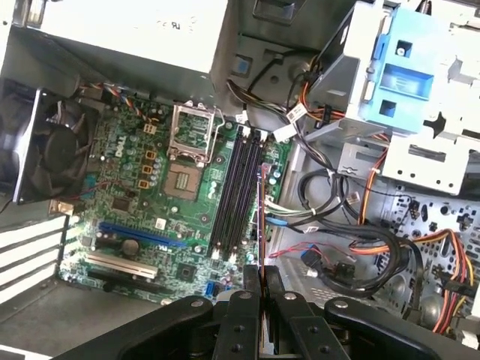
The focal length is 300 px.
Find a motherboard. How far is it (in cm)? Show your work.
Location: (172, 178)
Opposite edges: (148, 299), (192, 107)
Span in the image = √((192 - 148)² + (299 - 107)²) = 197 px
Physical span ≈ 24.4 cm
Depth = focal length · physical span / span in the image = 300 · 24.4 / 197 = 37.2 cm
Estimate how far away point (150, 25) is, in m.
0.217
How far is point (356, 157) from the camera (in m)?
0.321
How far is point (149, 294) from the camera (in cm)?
37.2
